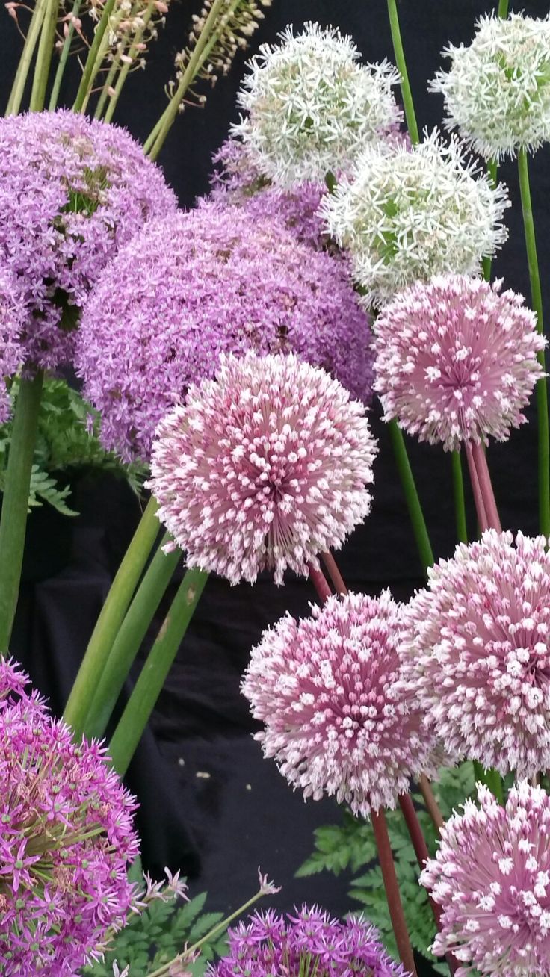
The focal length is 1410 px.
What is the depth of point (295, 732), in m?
0.67
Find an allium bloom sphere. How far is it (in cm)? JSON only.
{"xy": [211, 316], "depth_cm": 81.1}
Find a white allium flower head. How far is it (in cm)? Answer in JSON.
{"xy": [415, 216], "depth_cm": 79.0}
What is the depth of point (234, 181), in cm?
101.1
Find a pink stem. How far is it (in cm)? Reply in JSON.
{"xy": [486, 487], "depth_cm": 73.7}
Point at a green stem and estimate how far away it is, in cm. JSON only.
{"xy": [110, 618], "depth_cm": 93.5}
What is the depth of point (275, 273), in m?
0.85
